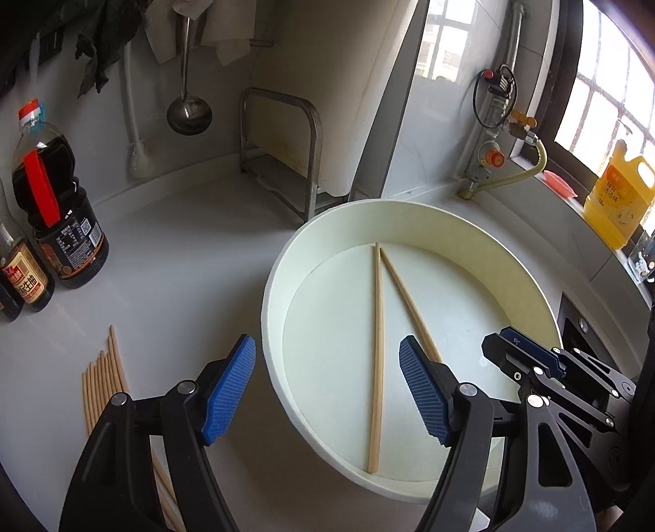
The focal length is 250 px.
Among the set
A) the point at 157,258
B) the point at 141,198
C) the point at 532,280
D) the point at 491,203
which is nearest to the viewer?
the point at 532,280

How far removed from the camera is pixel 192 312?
0.232 metres

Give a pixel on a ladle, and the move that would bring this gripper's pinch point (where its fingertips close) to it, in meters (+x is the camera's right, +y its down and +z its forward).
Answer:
(188,110), offset (-0.190, -0.258, 0.120)

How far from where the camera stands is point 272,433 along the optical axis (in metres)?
0.171

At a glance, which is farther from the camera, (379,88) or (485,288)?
(485,288)

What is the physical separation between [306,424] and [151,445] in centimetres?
15.6

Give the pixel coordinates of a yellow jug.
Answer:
(618, 196)

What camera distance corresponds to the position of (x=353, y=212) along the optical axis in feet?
0.827

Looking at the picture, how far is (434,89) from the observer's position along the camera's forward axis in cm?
23.8

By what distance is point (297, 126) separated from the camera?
0.851 ft

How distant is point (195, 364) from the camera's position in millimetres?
198

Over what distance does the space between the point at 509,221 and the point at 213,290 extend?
1.850ft

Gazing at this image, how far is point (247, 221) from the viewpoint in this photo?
0.335 metres

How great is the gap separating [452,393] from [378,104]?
0.247 meters

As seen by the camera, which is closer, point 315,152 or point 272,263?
point 315,152

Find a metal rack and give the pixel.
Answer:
(282, 163)

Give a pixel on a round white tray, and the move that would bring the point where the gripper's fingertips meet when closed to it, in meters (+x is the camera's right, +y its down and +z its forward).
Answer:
(270, 286), offset (-0.038, -0.026, 0.034)

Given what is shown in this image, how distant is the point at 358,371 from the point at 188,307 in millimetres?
183

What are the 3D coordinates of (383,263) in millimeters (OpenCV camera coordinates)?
(62, -12, 276)

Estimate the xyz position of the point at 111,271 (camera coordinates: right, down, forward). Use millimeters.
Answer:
(-290, -3, 244)

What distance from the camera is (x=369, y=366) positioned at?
0.195 metres
